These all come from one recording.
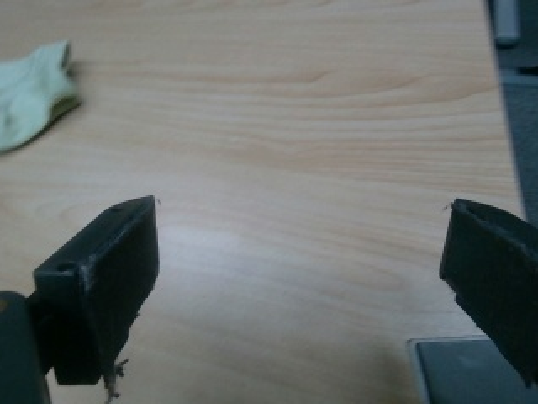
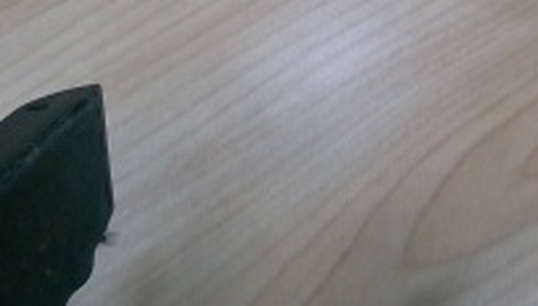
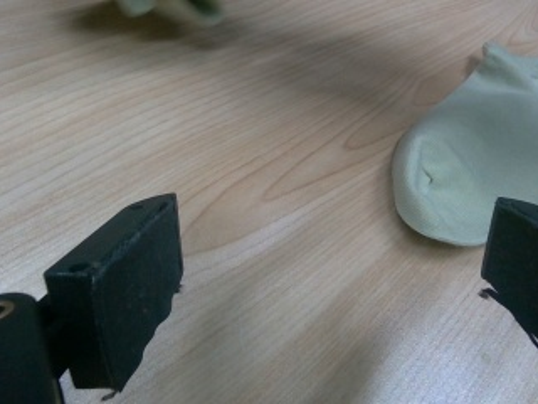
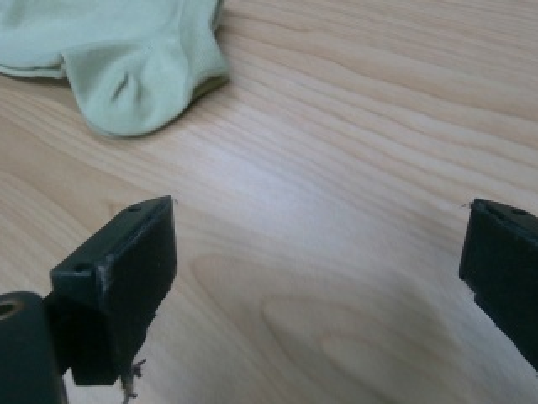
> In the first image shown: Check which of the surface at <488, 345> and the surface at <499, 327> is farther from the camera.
It would be the surface at <488, 345>.
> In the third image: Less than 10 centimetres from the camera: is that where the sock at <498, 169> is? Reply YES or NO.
NO
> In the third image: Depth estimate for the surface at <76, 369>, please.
6.6 centimetres or so.
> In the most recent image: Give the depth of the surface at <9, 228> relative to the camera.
The surface at <9, 228> sits about 15.4 centimetres away.
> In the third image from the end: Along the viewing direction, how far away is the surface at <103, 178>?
Looks like 9.4 centimetres.
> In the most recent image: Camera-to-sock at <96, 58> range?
17.4 centimetres, roughly.
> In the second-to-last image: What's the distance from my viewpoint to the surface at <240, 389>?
About 10.6 centimetres.
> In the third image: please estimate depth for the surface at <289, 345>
Roughly 11.4 centimetres from the viewpoint.
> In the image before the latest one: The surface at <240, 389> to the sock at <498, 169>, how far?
I get 15.0 centimetres.
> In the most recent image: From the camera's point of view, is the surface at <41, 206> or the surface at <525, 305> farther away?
I'd go with the surface at <41, 206>.
